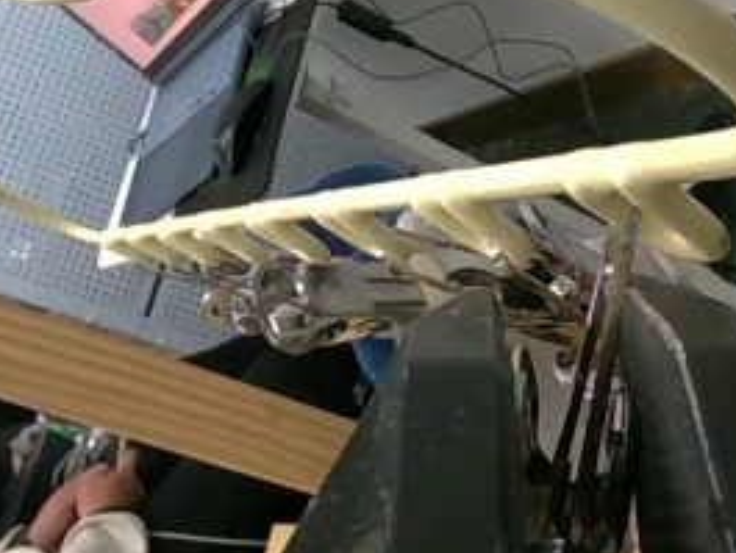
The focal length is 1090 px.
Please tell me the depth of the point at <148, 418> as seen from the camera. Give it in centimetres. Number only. 60.1
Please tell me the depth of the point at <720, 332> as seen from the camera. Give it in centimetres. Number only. 8.3
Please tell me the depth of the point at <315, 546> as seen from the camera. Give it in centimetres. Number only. 7.2
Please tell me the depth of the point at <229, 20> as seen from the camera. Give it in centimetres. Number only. 137.2
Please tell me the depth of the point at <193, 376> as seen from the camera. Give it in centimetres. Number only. 61.1
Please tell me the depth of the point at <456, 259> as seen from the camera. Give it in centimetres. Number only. 11.4
